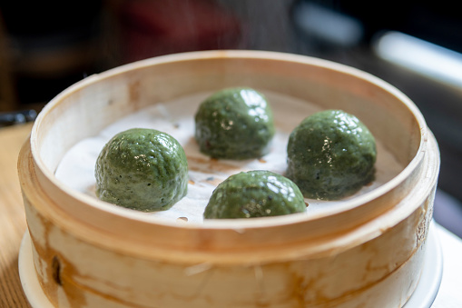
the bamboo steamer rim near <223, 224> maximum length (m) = 0.187
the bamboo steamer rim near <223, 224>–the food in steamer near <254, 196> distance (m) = 0.044
